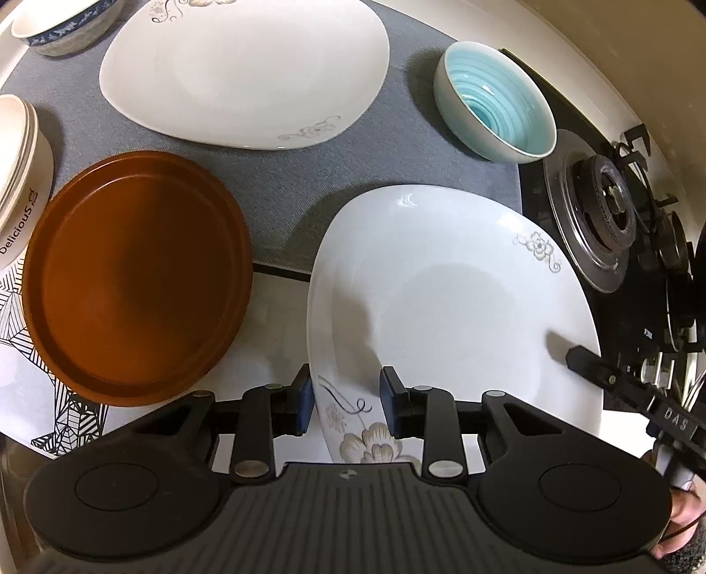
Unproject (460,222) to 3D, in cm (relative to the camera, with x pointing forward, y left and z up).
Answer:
(17.6, -6.2, 4.1)

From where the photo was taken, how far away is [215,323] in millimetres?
154

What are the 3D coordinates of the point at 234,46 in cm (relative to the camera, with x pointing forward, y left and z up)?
(16.7, 7.9, 16.9)

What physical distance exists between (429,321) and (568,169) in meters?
0.248

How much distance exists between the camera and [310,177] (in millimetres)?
184

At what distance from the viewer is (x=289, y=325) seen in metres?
0.173

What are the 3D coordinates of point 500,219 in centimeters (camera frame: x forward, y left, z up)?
(18.1, -8.9, 4.6)

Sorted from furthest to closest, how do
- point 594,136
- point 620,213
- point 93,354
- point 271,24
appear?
point 594,136
point 620,213
point 271,24
point 93,354

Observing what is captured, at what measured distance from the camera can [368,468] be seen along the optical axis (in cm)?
6.2

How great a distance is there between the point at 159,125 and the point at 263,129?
0.197 ft

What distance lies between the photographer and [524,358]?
7.22 inches

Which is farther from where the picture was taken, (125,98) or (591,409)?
(591,409)

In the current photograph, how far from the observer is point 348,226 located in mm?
148

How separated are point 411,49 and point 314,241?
20.2 cm

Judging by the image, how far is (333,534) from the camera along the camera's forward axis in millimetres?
43

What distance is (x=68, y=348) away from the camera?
0.404 feet

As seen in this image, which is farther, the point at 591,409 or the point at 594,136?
the point at 594,136

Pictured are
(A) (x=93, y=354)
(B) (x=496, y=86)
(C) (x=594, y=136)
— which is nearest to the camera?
(A) (x=93, y=354)

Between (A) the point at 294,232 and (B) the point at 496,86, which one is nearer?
(A) the point at 294,232

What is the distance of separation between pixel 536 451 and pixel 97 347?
185 mm

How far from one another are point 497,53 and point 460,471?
0.294 meters

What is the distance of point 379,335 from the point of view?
161 millimetres

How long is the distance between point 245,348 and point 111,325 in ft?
0.243
